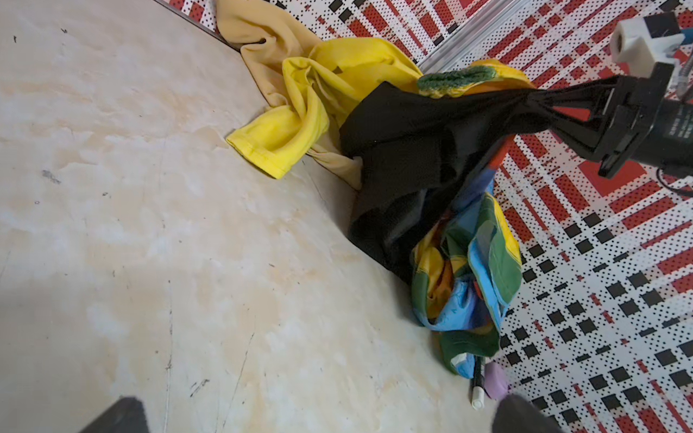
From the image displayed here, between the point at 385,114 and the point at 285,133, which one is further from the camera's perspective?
the point at 385,114

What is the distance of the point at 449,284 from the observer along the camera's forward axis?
498mm

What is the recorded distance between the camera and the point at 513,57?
775 millimetres

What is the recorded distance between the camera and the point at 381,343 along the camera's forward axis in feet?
1.38

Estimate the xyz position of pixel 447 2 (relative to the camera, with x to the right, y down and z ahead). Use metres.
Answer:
(0.193, -0.389, 0.726)

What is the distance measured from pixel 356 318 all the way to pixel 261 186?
0.17 meters

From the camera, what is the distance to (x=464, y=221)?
0.47m

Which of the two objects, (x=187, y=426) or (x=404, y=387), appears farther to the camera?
(x=404, y=387)

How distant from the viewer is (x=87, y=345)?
0.18 meters

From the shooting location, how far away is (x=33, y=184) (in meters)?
0.20

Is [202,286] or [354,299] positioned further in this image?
[354,299]

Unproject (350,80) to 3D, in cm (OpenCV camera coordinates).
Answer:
(0.3, -18.8, 54.0)

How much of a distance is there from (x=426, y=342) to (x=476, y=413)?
0.12 meters

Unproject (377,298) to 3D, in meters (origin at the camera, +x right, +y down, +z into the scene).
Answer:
(0.037, 0.097, 0.470)

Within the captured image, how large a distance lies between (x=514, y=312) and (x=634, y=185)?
11.19 inches

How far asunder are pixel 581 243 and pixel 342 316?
1.701 feet

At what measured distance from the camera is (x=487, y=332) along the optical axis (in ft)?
1.62

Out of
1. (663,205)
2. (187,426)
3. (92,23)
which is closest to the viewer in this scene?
(187,426)

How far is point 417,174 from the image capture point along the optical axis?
0.46 meters

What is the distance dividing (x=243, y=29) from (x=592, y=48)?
0.63m

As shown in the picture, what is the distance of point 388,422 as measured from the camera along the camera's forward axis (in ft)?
1.17

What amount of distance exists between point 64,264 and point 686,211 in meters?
0.82

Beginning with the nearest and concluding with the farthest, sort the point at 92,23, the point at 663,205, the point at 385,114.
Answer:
the point at 92,23
the point at 385,114
the point at 663,205
